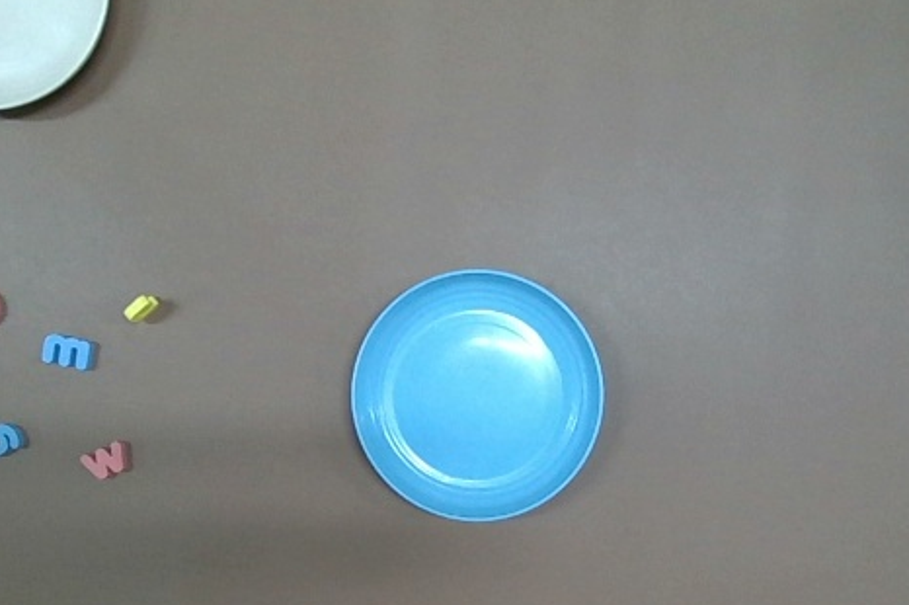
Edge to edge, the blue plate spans 19.9 centimetres.
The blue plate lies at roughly 61.2 centimetres from the camera.
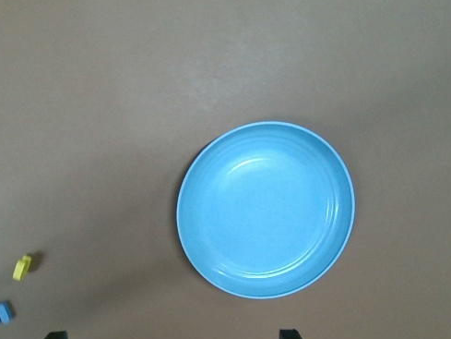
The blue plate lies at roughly 41.1 centimetres from the camera.
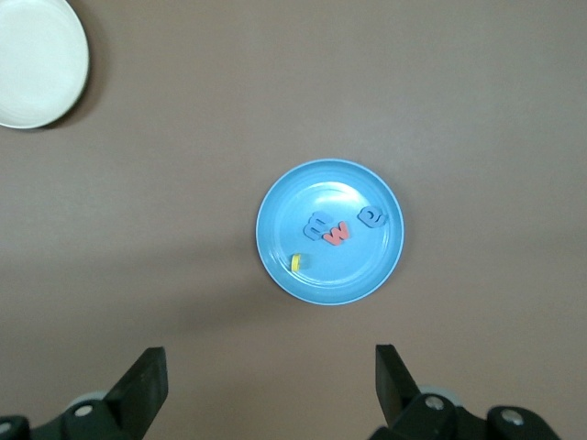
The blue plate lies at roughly 49.6 centimetres from the camera.
